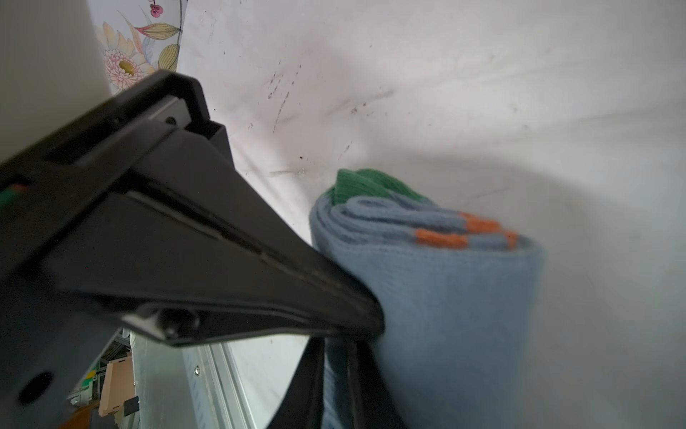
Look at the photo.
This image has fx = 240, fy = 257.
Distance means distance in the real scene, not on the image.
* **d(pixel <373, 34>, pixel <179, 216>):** 11 cm
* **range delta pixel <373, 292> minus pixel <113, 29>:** -34 cm
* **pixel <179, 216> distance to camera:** 6 cm
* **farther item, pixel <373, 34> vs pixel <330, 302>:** pixel <373, 34>
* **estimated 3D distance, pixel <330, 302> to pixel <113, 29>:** 59 cm
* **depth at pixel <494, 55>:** 8 cm
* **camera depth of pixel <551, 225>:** 7 cm
